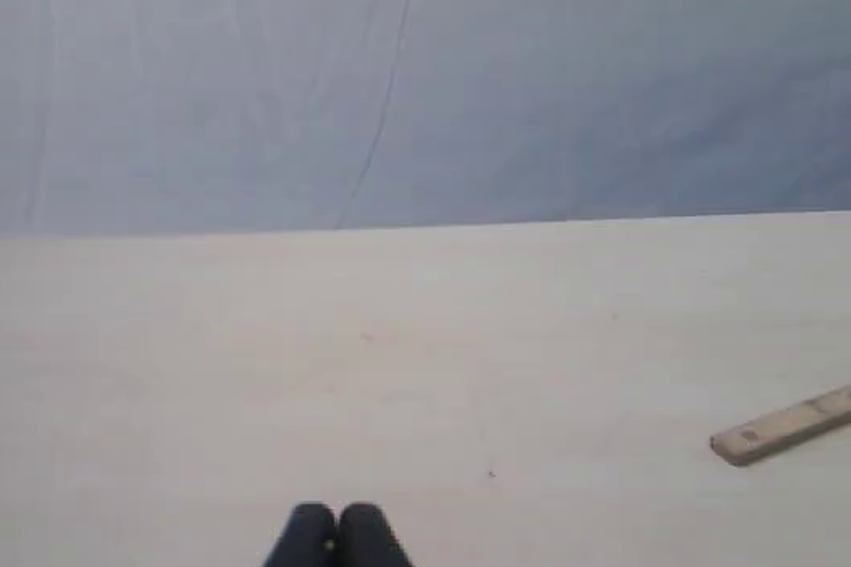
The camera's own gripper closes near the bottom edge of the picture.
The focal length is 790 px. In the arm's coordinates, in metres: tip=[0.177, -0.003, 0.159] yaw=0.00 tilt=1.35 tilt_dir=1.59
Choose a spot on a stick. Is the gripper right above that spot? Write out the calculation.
Stick: pixel (783, 427)
Spot straight below the gripper: below the image
Offset right in the image ≈ 0.221 m
Offset up in the image ≈ 0.246 m
Image right, in the arm's axes = (cos(yaw), sin(yaw)) = (cos(0.00), sin(0.00)) = (1.000, 0.000)
Image up, in the arm's axes = (-sin(yaw), cos(yaw)) = (0.000, 1.000)
Move = offset right × image right + offset up × image up = 0.221 × (1.000, 0.000) + 0.246 × (0.000, 1.000) = (0.221, 0.246) m
Goal = tip + move = (0.177, -0.003) + (0.221, 0.246) = (0.398, 0.243) m
Length of the move = √(0.221² + 0.246²) = 0.331 m
Lined up (within 0.02 m)? 0.331 ≥ 0.02, so no
